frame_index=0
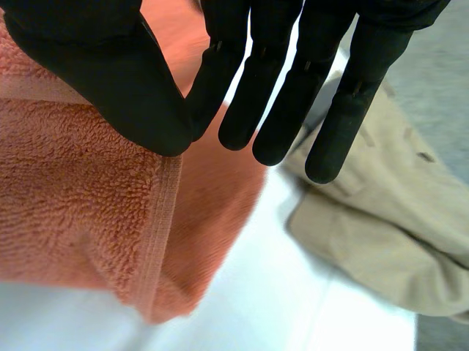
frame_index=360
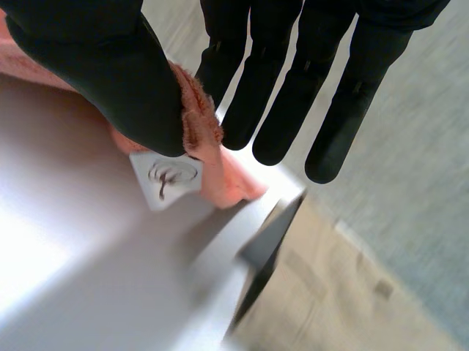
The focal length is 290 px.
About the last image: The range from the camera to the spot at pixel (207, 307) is 23 cm.
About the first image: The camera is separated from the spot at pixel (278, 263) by 23 cm.
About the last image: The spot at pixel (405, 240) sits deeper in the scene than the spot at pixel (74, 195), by 31 cm.
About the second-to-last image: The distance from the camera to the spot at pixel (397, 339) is 29 cm.
